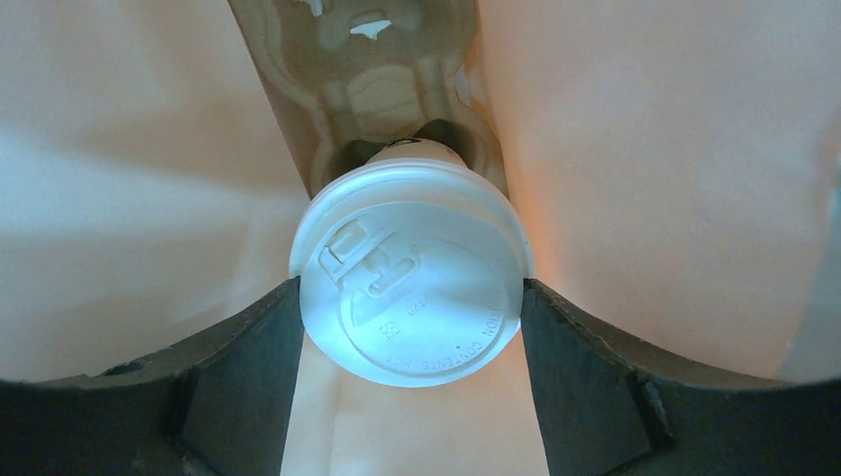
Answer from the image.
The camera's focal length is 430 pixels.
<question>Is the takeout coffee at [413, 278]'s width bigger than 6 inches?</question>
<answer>no</answer>
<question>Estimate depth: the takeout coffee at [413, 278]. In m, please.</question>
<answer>0.134 meters, roughly.</answer>
